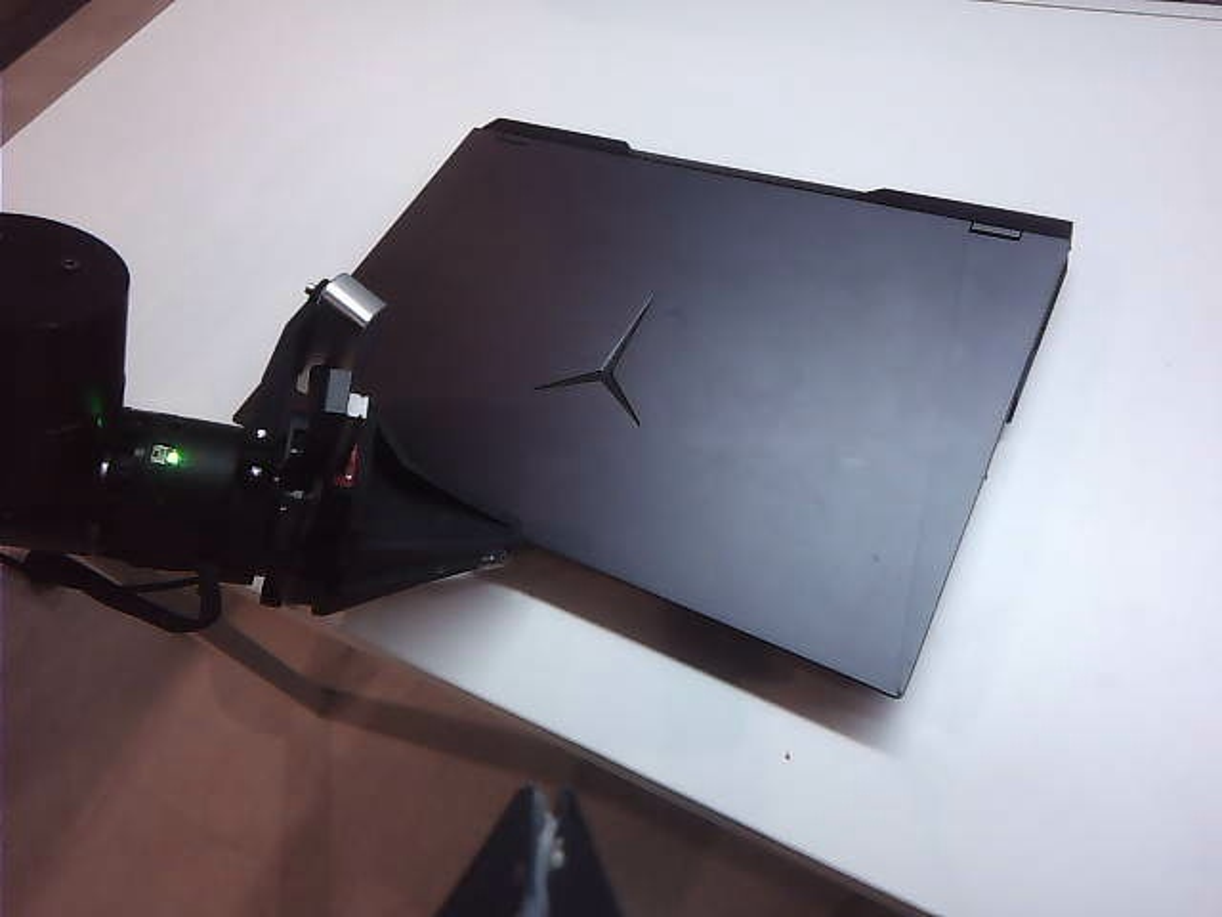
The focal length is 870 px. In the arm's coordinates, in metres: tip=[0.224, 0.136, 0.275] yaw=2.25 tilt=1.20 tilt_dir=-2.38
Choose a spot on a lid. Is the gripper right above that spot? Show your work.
Lid: at (726, 402)
Where the gripper would land: below the image
Offset right in the image ≈ 0.006 m
Offset up in the image ≈ 0.237 m
Image right, in the arm's axes = (cos(yaw), sin(yaw)) = (cos(2.25), sin(2.25)) = (-0.628, 0.778)
Image up, in the arm's axes = (-sin(yaw), cos(yaw)) = (-0.778, -0.628)
Move = offset right * image right + offset up * image up = 0.006 * (-0.628, 0.778) + 0.237 * (-0.778, -0.628) = (-0.188, -0.144) m
Target = tip + move = (0.224, 0.136) + (-0.188, -0.144) = (0.036, -0.008) m
Distance to move = sqrt((-0.188)^2 + (-0.144)^2) = 0.237 m
Lined up (within 0.02 m)? 0.237 >= 0.02, so no
